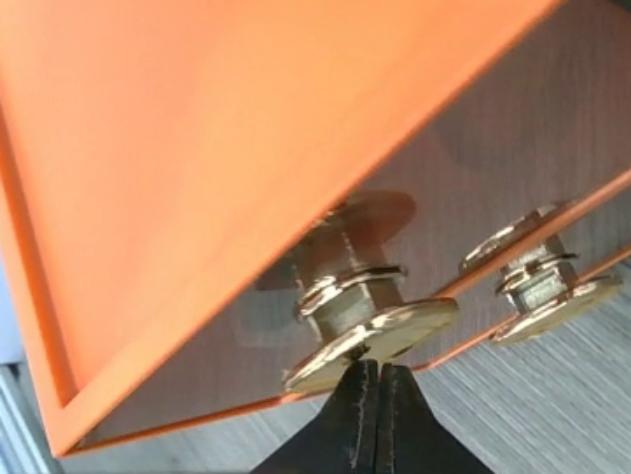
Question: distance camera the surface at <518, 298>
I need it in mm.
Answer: Roughly 178mm.

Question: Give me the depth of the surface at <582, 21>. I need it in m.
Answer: 0.073m, roughly.

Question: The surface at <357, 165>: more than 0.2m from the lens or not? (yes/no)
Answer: No

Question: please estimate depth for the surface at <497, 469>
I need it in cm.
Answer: Approximately 24.4cm.

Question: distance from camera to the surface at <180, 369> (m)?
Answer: Maybe 0.141m.

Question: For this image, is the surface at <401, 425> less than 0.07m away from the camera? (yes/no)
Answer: No

